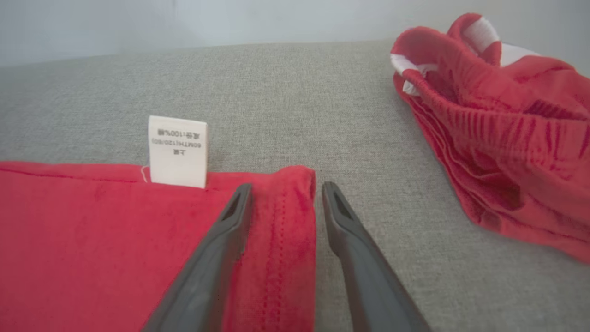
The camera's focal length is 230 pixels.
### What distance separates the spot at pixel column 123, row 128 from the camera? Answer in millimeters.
156

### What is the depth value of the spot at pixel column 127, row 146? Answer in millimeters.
144

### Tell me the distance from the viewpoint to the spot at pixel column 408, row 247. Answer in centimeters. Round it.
10

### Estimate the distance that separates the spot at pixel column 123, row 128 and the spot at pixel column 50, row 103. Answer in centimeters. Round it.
9

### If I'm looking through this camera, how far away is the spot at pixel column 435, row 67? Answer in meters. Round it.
0.15

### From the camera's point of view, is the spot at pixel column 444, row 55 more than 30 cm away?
no

